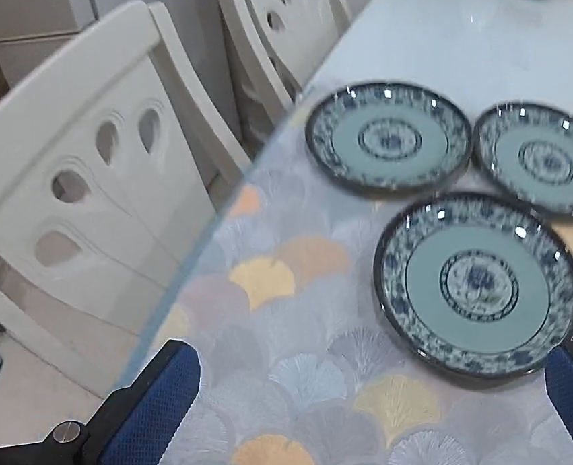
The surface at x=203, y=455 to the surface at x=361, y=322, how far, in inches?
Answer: 6.1 inches
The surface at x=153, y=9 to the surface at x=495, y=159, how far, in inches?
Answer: 16.4 inches
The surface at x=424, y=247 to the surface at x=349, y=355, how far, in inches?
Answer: 4.4 inches
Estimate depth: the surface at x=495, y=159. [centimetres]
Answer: 38.7 centimetres
